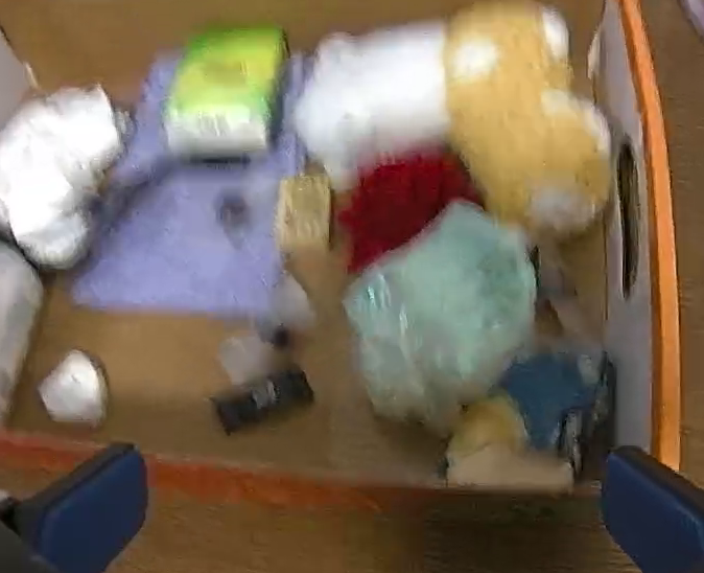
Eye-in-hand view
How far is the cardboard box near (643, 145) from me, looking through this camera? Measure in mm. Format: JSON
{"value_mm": 261}
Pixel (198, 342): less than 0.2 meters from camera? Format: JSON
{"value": false}
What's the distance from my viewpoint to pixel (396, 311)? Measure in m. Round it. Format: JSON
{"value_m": 0.26}
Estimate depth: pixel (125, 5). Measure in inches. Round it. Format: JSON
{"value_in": 14}
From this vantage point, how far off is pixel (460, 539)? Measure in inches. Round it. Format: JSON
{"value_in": 10}
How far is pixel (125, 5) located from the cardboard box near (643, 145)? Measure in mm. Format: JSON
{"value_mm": 256}
